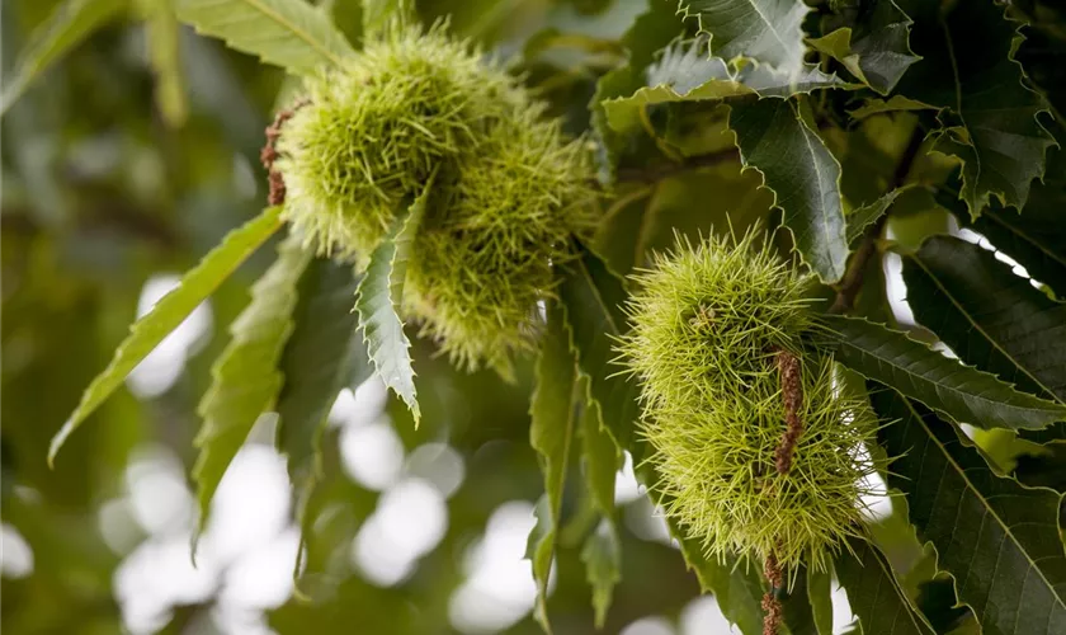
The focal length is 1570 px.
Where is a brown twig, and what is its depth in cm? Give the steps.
Position in the image: (873, 234)
Endpoints: (836, 313), (921, 128)
Span in pixels = √((921 − 836)² + (313 − 128)²) = 204 px
Physical span ≈ 5.1 cm
Depth = focal length × physical span / span in pixels = 1570 × 5.1 / 204 = 39.2 cm
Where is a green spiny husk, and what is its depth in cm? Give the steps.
Position in the image: (471, 193)
Endpoints: (339, 71), (539, 297)
Span in pixels = √((539 − 339)² + (297 − 71)²) = 302 px
Physical span ≈ 8.1 cm
Depth = focal length × physical span / span in pixels = 1570 × 8.1 / 302 = 42.1 cm
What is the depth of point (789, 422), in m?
0.34
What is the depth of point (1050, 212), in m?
0.41
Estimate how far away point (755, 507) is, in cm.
35.3
